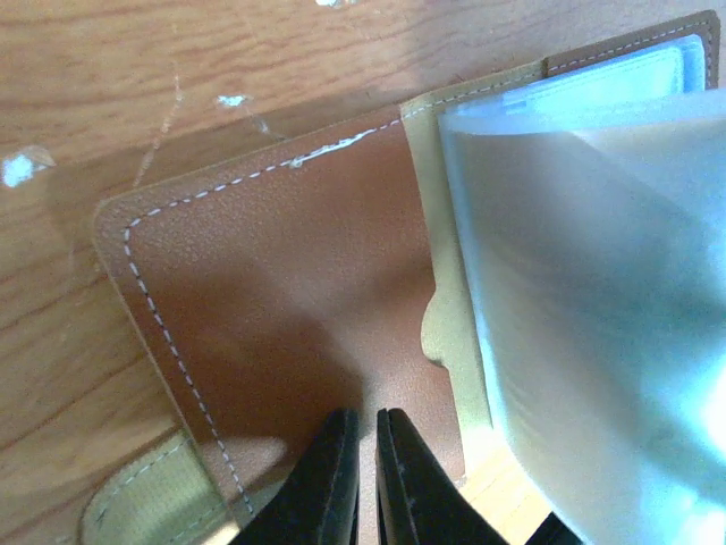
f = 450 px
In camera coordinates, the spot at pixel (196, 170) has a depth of 7.2 centimeters.
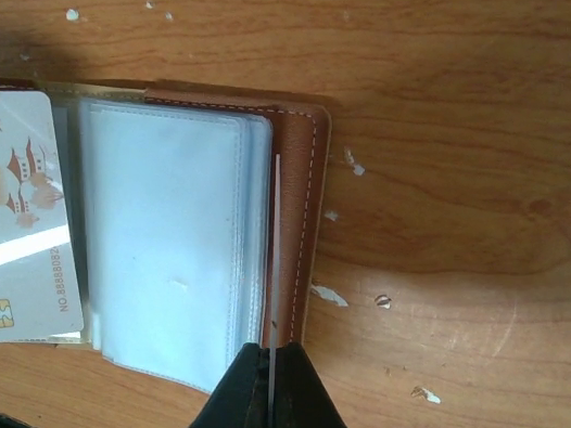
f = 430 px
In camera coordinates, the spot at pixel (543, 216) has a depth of 10.5 centimeters.
